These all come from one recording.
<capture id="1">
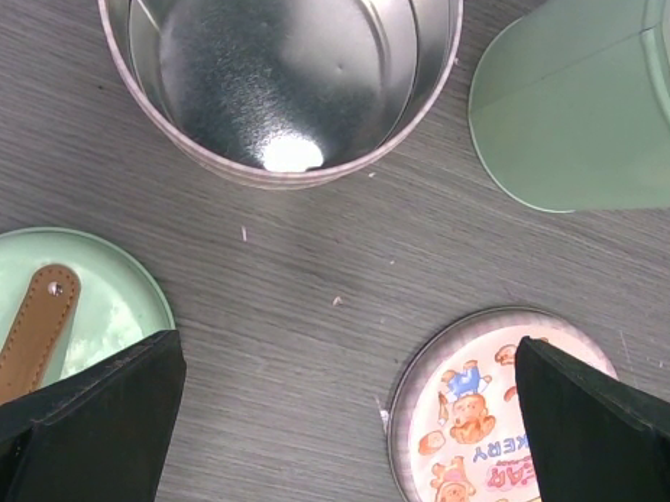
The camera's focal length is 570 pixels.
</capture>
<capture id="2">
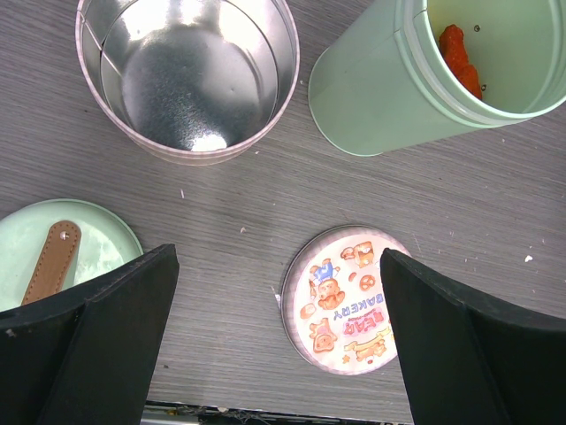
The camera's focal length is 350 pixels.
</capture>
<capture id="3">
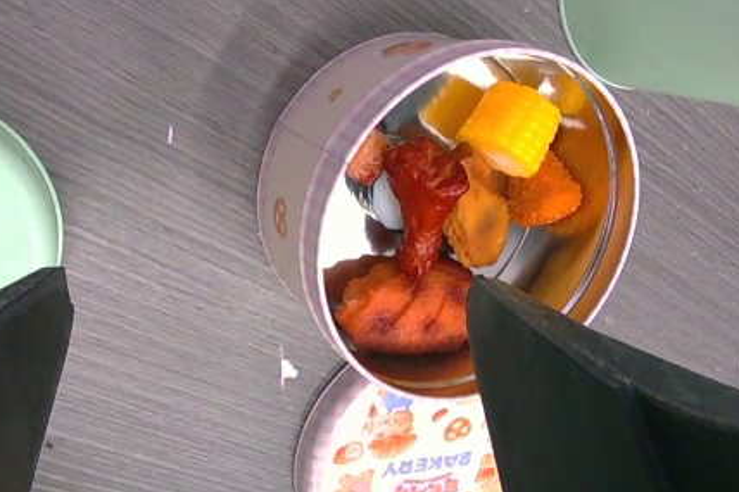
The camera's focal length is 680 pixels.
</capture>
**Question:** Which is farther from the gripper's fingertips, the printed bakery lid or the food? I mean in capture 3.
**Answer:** printed bakery lid

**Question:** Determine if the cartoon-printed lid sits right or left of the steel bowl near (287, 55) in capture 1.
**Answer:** right

